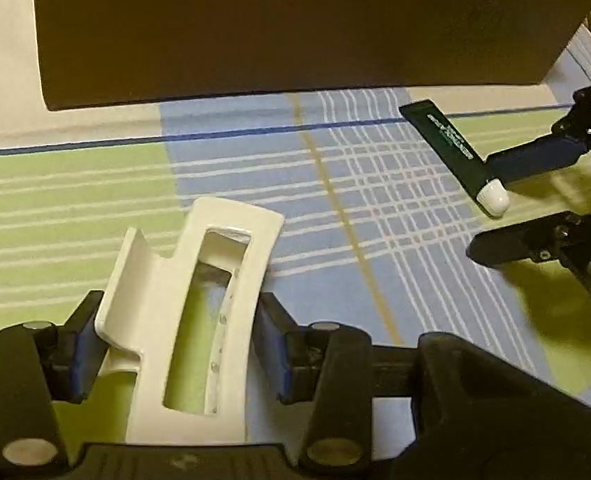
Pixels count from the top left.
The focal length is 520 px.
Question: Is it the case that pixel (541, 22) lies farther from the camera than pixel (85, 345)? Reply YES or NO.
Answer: YES

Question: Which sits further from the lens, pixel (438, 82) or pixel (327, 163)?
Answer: That's pixel (438, 82).

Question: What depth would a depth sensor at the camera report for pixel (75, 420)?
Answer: Roughly 15.0 cm from the viewpoint.

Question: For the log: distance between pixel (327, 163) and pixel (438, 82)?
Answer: Just about 10.6 cm.

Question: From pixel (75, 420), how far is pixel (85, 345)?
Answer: The distance is about 5.7 cm.

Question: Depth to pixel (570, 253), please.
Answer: About 18.3 cm from the camera.

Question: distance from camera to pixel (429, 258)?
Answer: It's roughly 23.2 cm from the lens.

